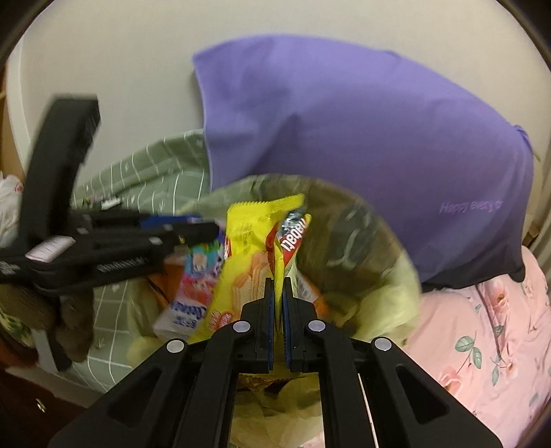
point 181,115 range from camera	13.6 inches
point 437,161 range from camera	11.5 inches
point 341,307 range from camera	5.6 inches
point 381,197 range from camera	12.6 inches
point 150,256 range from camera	3.6 inches
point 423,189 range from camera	12.6 inches
